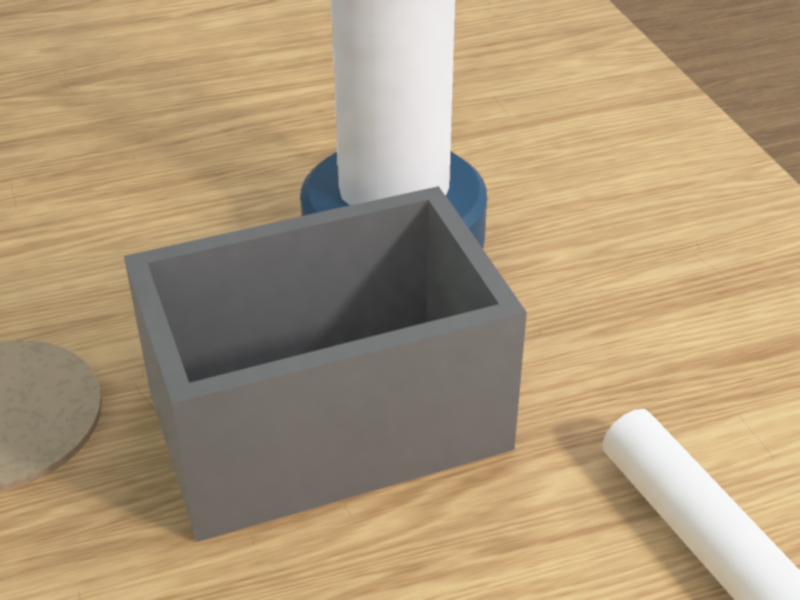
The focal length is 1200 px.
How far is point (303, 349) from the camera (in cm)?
54.4
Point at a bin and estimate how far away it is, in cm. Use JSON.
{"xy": [335, 394], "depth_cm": 45.0}
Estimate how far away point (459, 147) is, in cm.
68.8
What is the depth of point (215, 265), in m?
0.497
